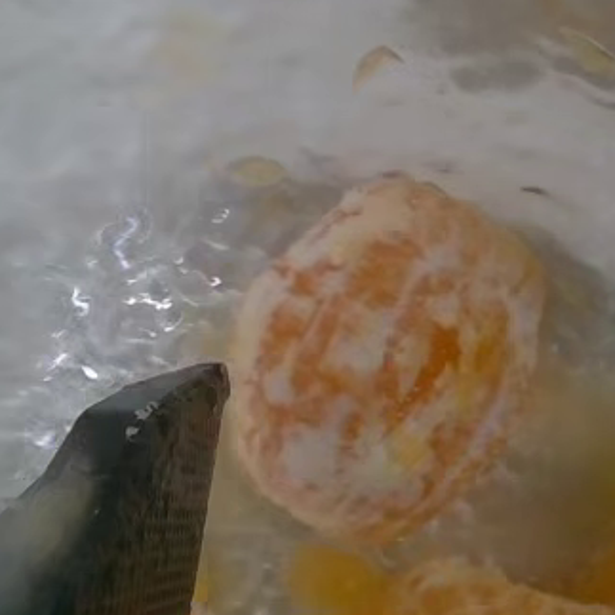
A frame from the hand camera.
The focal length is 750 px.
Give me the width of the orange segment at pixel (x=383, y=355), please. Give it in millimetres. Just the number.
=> 43
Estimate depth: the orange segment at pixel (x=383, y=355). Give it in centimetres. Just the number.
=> 10
